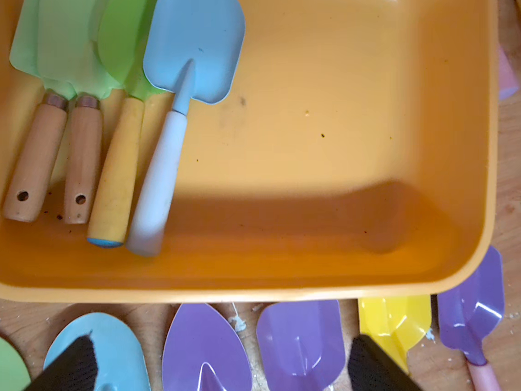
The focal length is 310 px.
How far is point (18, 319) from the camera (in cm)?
24.0
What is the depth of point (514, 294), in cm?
29.7
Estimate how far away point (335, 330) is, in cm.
25.0
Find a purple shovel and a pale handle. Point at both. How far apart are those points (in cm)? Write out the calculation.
Purple shovel: pixel (207, 371), depth ~ 25.0 cm
Pale handle: pixel (158, 188), depth ~ 22.7 cm
Offset in the image plane ~ 14.5 cm
Depth offset = 25.0 - 22.7 = 2.3 cm
Distance = sqrt(offset in the image plane**2 + depth offset**2) = sqrt(14.5**2 + 2.3**2) = 14.7 cm
